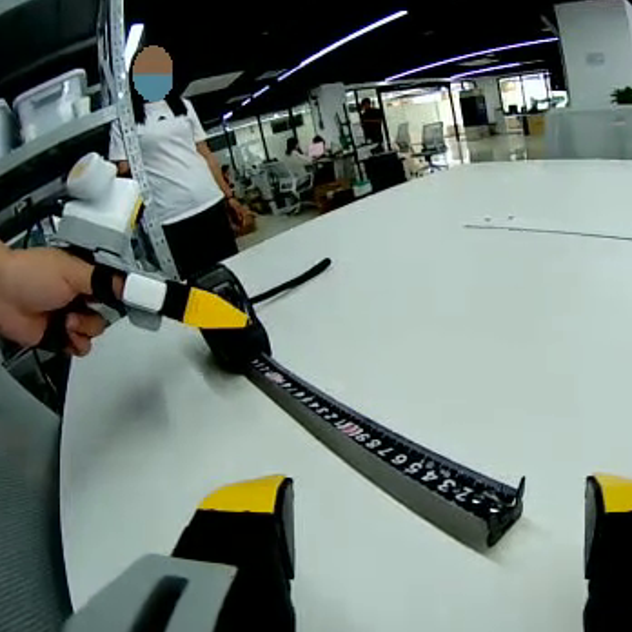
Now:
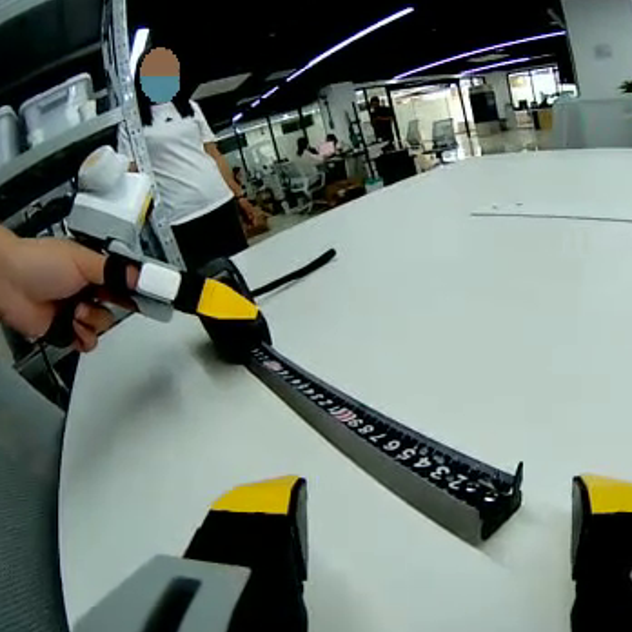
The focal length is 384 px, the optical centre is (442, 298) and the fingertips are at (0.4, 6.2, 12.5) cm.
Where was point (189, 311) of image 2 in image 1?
[178, 320]
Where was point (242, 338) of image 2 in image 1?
[240, 348]
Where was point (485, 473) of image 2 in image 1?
[490, 485]
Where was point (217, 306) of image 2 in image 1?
[203, 315]
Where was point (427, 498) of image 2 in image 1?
[435, 509]
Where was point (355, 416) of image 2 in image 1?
[361, 431]
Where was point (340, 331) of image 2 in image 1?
[339, 343]
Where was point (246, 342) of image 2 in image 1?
[245, 352]
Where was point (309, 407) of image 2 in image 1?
[315, 420]
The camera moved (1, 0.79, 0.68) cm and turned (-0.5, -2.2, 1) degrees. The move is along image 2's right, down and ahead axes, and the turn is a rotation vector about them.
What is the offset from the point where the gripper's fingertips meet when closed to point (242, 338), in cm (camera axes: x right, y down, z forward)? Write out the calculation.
Match in image 1: (240, 348)
Lens distortion: large, but it has little effect on this depth
With the camera's turn undone = (240, 348) rotated by (0.5, 2.2, -1) degrees = (260, 347)
Parallax in x = 260 - 242 = 18 px
Pixels from centre = 260 - 442 = -182 px
Depth = (focal length * move right - pixels from centre * move ahead) / parallax = (384 * 1 - (-182) * 0.68) / 18 = (384 - (-123.76)) / 18 = 507.76 / 18 = 28.2 cm
Right of the camera: about -16.3 cm
Down from the camera: about 3.3 cm
From the fingertips = (right, down, depth) - fingertips = (-16.3, 3.3, 28.2) - (0.4, 6.2, 12.5) = (-16.7, -2.9, 15.7) cm
Would closing now pinch that exact spot? no
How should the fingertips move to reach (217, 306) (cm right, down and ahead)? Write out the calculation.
Match in image 1: (203, 315)
Lens distortion: too large to triangulate
Estimated depth: about 24.6 cm
Right of the camera: about -16.4 cm
Down from the camera: about 0.5 cm
From the fingertips = (right, down, depth) - fingertips = (-16.4, 0.5, 24.6) - (0.4, 6.2, 12.5) = (-16.8, -5.7, 12.1) cm
Would closing now pinch that exact spot? no
